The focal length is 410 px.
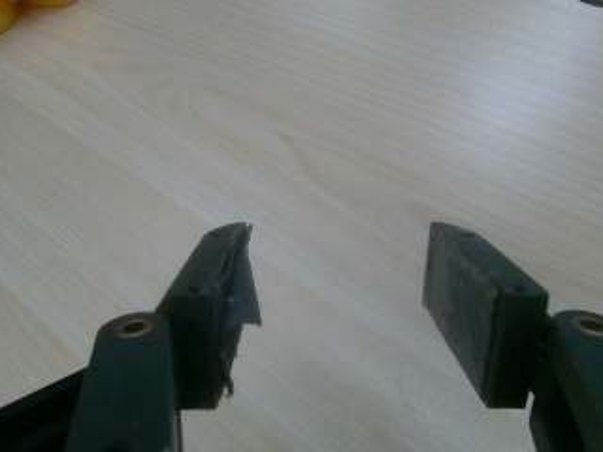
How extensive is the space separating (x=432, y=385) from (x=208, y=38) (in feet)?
0.898

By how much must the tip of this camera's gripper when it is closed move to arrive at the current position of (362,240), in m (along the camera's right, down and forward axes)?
(0.020, 0.000, 0.080)

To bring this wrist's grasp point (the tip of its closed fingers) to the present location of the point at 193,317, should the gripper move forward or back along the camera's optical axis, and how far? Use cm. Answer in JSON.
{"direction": "back", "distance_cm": 4.3}

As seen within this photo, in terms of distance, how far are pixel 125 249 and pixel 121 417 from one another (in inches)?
6.34

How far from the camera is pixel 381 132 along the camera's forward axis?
233mm

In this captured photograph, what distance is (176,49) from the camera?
29.4 cm

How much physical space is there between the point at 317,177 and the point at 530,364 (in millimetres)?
155

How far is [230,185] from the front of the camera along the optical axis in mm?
216

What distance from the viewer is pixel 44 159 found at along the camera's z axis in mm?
236

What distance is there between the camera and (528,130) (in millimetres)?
228

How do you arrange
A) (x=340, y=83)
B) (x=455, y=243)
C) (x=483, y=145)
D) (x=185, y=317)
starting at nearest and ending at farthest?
(x=185, y=317)
(x=455, y=243)
(x=483, y=145)
(x=340, y=83)

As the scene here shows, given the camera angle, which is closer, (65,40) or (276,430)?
(276,430)

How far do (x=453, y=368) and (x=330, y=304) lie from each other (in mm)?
54

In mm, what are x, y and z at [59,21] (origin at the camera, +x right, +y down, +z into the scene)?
(-195, -165, 327)

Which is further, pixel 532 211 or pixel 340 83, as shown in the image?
pixel 340 83

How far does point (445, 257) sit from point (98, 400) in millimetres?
75

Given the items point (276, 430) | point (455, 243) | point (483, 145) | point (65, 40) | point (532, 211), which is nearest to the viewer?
point (455, 243)

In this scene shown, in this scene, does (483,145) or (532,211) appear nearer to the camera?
(532,211)

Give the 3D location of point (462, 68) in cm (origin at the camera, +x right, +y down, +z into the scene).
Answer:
(10.4, -10.2, 26.3)

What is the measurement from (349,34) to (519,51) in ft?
0.377

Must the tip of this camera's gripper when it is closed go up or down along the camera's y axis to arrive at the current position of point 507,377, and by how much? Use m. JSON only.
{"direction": "down", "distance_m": 0.022}

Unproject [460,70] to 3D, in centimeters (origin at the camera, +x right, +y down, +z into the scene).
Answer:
(10.2, -10.0, 26.3)

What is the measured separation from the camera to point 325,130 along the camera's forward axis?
0.237 meters

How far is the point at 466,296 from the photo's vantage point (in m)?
0.085

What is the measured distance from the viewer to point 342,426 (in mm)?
147

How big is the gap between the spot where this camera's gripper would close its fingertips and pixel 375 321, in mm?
69

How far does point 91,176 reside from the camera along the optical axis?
22.6 cm
